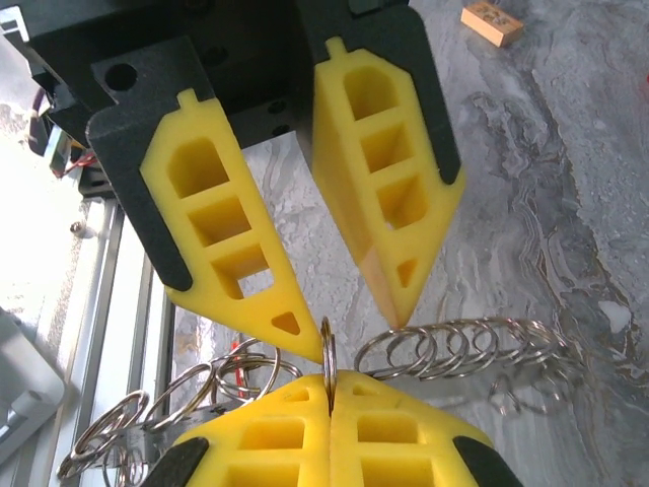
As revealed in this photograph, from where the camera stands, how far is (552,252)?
0.282m

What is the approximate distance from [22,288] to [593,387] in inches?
15.50

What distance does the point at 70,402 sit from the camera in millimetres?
247

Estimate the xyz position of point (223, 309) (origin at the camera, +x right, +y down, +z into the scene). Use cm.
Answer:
(-2.2, 1.4, 8.4)

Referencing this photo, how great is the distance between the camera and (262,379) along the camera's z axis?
0.249m

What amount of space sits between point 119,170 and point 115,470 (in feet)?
0.734

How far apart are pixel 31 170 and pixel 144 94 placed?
35.9 cm

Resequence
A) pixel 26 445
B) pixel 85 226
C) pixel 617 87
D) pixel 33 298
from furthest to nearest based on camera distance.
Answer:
1. pixel 617 87
2. pixel 85 226
3. pixel 33 298
4. pixel 26 445

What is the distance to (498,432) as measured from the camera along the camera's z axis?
225 millimetres

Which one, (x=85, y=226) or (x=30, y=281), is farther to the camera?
(x=85, y=226)

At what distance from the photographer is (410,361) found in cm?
24.9

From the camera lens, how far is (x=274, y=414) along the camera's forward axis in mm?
72

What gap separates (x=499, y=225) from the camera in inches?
11.64

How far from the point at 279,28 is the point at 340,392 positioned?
84 mm

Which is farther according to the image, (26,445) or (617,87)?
(617,87)

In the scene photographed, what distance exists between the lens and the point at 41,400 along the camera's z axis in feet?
0.749

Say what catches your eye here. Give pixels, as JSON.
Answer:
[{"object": "keyring", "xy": [455, 350]}]

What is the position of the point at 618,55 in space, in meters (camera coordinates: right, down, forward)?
(0.289, -0.186, 0.387)
